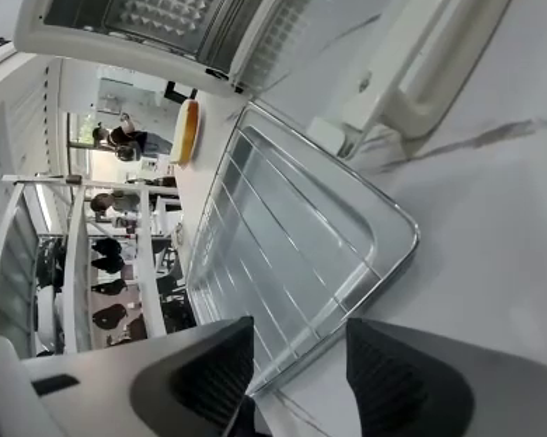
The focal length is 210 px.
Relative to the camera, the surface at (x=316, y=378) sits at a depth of 15.3cm.
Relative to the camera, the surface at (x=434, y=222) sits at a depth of 9.4cm.
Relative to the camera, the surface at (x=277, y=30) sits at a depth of 20.7cm.
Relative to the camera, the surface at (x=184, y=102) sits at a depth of 42.1cm.
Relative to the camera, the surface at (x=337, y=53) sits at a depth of 14.6cm.
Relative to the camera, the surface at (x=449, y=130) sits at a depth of 8.6cm.
